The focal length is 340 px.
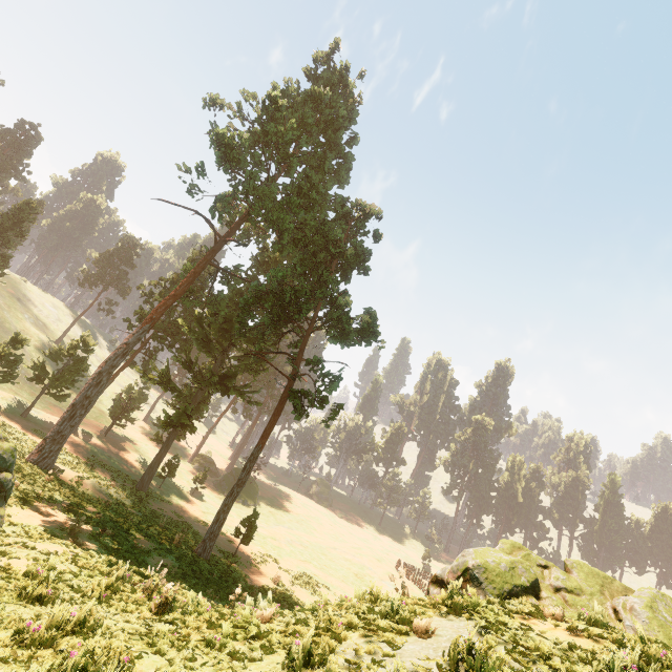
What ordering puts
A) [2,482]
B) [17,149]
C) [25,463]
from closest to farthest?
[2,482]
[25,463]
[17,149]

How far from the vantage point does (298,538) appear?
147 feet

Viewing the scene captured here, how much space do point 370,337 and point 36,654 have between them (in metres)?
21.4

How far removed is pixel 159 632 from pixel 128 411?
4317 centimetres

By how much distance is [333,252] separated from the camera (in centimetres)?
2703

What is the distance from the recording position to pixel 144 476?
3091 centimetres

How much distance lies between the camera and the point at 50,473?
19359 mm

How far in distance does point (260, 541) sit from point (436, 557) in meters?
61.2

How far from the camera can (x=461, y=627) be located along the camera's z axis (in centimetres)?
572

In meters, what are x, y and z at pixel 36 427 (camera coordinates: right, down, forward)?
(-26.24, 8.04, 29.41)

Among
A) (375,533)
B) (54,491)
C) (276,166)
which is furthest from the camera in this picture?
(375,533)

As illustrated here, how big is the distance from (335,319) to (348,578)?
3301 cm

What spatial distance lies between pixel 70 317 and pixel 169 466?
6175 centimetres

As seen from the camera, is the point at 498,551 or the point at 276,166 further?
the point at 276,166

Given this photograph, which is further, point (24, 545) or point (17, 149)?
point (17, 149)

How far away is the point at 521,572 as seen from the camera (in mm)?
8977

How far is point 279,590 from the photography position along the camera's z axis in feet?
79.6

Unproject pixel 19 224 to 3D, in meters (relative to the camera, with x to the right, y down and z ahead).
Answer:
(-33.39, -11.79, 35.44)

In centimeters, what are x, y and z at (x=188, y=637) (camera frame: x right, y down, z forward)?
(-246, 503, 559)

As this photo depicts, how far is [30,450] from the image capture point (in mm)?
22797

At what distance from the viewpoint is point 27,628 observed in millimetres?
4832

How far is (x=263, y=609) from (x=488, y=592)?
216 inches

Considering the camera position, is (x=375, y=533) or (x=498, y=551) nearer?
(x=498, y=551)
